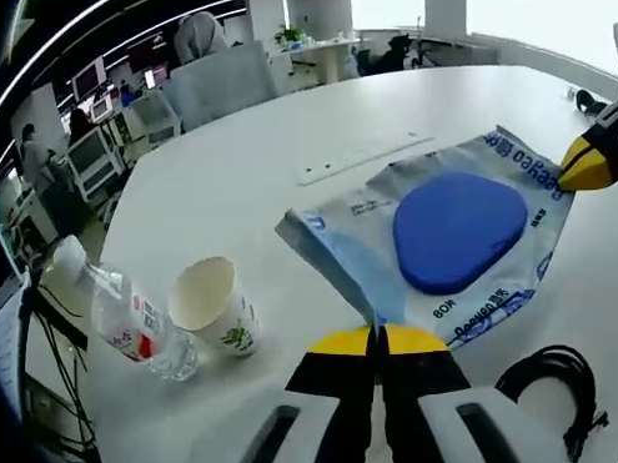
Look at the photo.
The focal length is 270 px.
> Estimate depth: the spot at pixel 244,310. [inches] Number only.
8.5
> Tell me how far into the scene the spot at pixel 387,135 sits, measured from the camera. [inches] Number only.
19.8
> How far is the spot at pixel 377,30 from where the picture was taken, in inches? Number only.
86.2
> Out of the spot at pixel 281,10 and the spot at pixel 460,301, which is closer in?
spot at pixel 460,301
